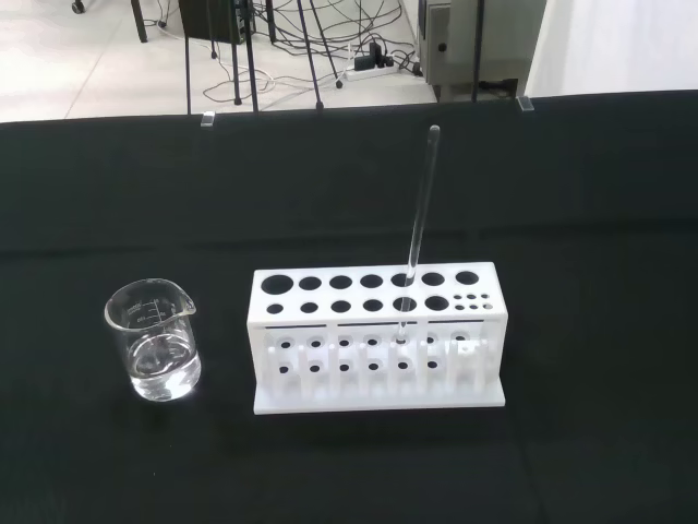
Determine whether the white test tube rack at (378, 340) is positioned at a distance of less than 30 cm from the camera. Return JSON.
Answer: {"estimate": false}
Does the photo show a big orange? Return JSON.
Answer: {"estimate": false}
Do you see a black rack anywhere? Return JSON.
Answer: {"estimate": false}
